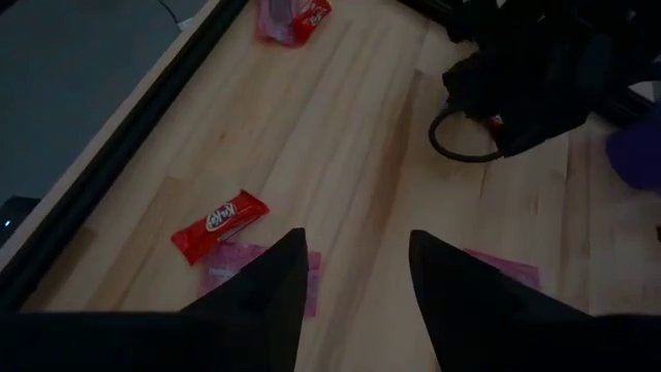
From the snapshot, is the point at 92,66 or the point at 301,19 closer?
the point at 301,19

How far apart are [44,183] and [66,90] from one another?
1.155 ft

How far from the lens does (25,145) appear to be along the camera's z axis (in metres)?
1.07

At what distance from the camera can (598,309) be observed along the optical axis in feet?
1.42

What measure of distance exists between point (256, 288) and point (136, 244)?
29.5cm

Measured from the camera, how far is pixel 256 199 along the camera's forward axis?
0.34 m

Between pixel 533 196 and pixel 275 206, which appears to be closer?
pixel 275 206

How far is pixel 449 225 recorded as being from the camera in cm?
41.3

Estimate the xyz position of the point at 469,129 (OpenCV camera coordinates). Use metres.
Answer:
(0.196, -0.085, 0.479)

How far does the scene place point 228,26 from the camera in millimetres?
421

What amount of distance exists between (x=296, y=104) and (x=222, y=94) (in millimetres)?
87

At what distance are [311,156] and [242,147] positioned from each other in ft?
0.26

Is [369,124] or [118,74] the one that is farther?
[118,74]

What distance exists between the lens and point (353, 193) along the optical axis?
391mm

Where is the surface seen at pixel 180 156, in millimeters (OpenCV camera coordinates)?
(-159, -34, 348)

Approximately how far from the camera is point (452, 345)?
78 mm

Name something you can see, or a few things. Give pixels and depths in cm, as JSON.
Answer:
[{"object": "mauve packet", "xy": [221, 265], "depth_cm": 32.0}, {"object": "red bar", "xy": [220, 224], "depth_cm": 32.0}]

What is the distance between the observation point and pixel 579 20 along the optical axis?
26.0 cm
